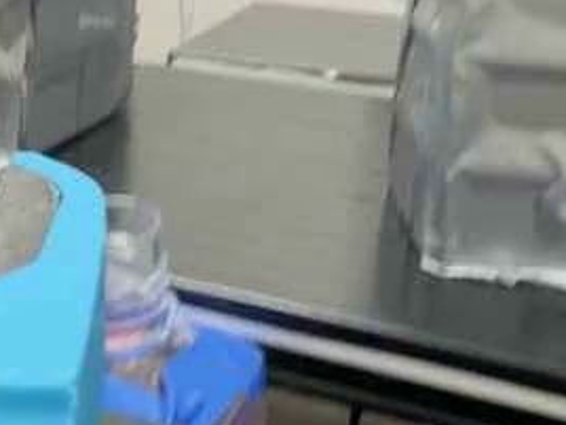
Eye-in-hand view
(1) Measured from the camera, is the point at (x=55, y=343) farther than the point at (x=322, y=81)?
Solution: no
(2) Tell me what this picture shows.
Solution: A blue gripper and a clear plastic container are seen close up beside a dark grey table, which holds a grey object at the left and something silvery in clear plastic at the right.
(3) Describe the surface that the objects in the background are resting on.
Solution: They are resting on a dark grey, slightly shiny tabletop with a pale edge.
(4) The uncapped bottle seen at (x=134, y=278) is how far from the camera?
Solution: 0.241 m
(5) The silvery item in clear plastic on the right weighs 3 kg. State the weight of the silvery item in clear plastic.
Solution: 3 kg
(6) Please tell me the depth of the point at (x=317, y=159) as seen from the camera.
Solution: 0.405 m
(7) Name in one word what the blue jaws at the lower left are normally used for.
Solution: Gripping
